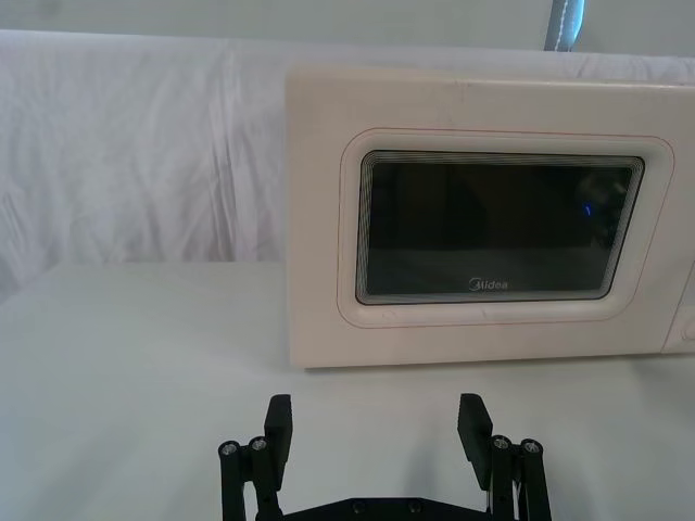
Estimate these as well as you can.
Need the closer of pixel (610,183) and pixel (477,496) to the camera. pixel (477,496)
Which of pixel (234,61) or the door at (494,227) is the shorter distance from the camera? door at (494,227)
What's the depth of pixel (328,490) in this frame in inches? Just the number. 10.9
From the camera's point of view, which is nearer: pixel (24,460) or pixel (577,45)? pixel (24,460)
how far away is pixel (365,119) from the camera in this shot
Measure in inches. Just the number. 11.4
